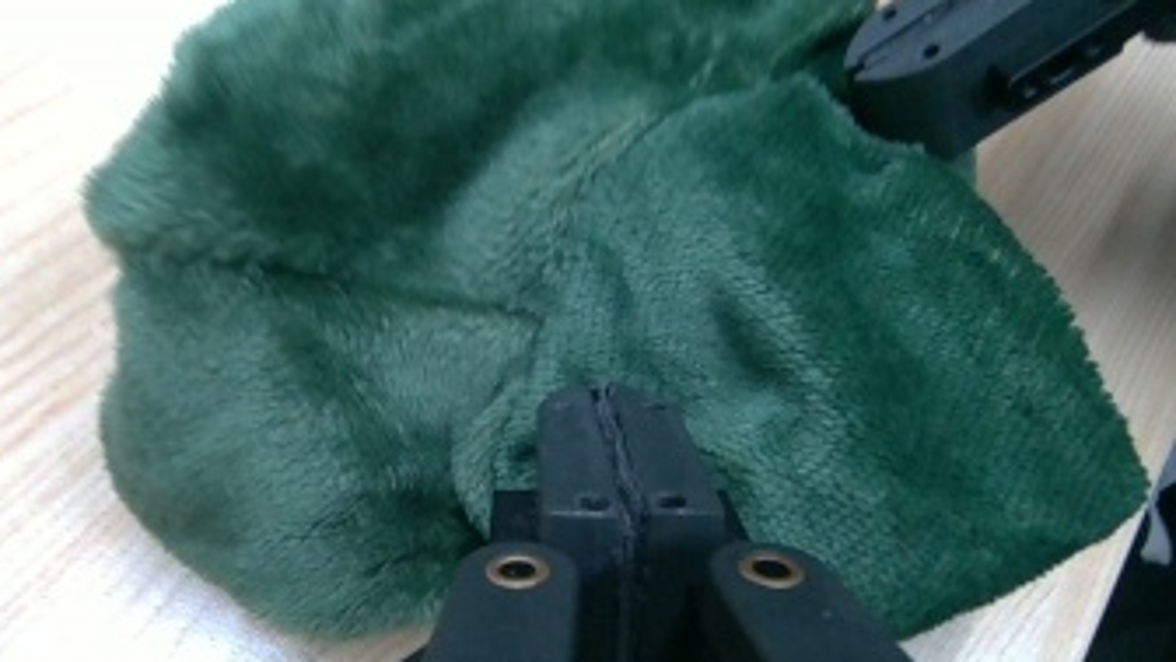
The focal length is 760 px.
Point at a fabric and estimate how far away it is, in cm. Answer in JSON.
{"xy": [467, 197], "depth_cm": 12.5}
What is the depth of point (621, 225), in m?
0.121
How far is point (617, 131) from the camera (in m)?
0.126
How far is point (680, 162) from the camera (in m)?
0.123
